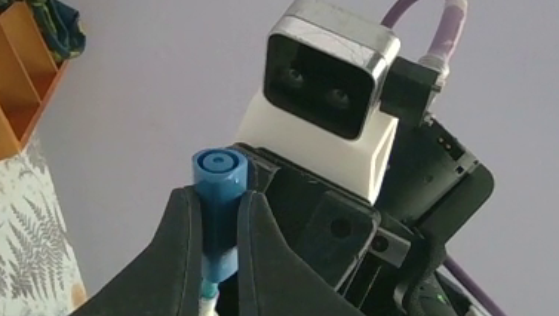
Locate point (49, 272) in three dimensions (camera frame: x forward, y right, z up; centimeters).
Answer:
(58.4, -21.5, -10.6)

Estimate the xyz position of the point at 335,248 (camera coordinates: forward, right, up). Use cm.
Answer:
(21.8, 1.8, -3.0)

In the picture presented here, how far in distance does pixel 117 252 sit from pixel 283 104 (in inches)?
21.61

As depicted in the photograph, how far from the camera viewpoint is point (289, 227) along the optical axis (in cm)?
23.2

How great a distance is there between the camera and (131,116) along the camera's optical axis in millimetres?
739

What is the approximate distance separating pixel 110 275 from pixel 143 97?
8.32 inches

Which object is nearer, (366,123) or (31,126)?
(366,123)

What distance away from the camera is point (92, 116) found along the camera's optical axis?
739 millimetres

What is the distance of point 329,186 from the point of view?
0.233 m

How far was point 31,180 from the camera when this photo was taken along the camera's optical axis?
611mm

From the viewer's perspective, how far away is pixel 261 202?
0.442 feet

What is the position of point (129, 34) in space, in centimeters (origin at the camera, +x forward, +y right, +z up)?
(73.8, -17.8, 14.6)

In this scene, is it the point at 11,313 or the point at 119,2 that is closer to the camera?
the point at 11,313

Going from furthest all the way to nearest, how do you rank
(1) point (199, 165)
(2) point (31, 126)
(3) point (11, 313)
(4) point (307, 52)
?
(2) point (31, 126) > (3) point (11, 313) > (4) point (307, 52) > (1) point (199, 165)

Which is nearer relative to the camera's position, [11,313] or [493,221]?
[11,313]

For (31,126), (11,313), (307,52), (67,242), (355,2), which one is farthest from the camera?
(355,2)

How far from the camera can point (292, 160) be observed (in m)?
0.247

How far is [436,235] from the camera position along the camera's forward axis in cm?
32.0

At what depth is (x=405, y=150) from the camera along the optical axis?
11.73 inches

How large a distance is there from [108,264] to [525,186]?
1.586ft

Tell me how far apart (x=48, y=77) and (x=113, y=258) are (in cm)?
23.6

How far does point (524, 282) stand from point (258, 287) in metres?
0.713

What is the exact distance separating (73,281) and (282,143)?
1.511 ft
